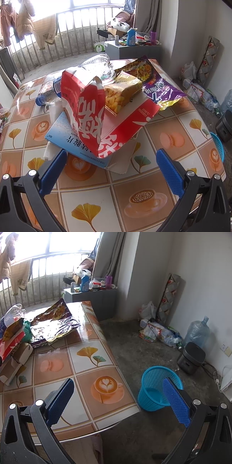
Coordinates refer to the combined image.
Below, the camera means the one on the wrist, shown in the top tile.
From the patterned table @ (146, 196), how far is the red paper bag @ (89, 114)? 155 millimeters.
What is the direct line distance between the blue tablet box @ (67, 141) and the purple foil wrapper @ (157, 80)? 303 millimeters.
Given the blue tablet box @ (67, 141) and the purple foil wrapper @ (157, 80), return the one farther from the camera. The purple foil wrapper.
Depth of the red paper bag @ (89, 114) from the viewer? 120 millimeters.
Please tell me the depth of the yellow snack box @ (121, 92) as seen from the camera. 157 millimeters.
Work out whether the patterned table @ (146, 196) or the point at (192, 136) is the more distant one. The point at (192, 136).
